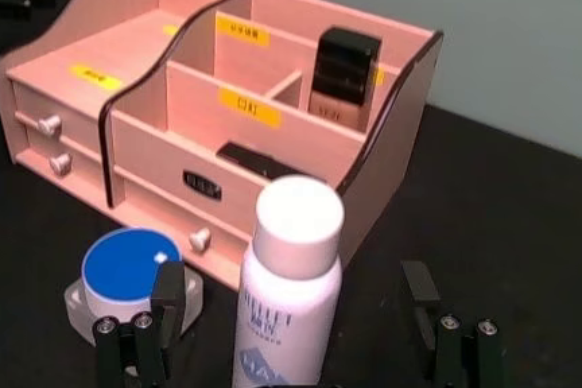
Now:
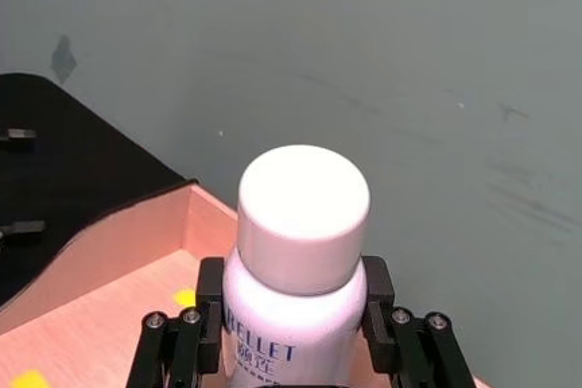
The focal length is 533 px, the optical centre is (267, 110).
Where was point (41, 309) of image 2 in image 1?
[71, 38]
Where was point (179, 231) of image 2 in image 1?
out of view
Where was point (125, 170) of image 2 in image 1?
hidden
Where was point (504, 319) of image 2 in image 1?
hidden
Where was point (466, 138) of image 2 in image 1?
out of view
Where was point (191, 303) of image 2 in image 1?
[173, 31]
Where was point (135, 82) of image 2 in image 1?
out of view
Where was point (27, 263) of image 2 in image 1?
hidden
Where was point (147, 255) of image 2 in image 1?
[134, 9]
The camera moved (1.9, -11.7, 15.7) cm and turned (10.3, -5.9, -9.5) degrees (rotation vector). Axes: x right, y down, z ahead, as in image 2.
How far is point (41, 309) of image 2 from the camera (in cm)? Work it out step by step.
In image 1: (71, 38)
Lens distortion: small
Corrected for the turn = (71, 38) rotated by (-10.3, 5.9, 9.5) degrees = (139, 109)
Shift in y = 109 − 309 = -200 px
Pixels from centre = 109 − 110 = -1 px
Depth = (focal length × move down − pixels from centre × move ahead) / shift = (533 × (-11.7) − (-1) × 15.7) / (-200) = (-6236.1 − (-15.7)) / (-200) = -6220.4 / (-200) = 31.1 cm
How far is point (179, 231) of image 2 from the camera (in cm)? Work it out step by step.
In image 1: out of view, so can't triangulate
Depth by eye ≈ 37.6 cm
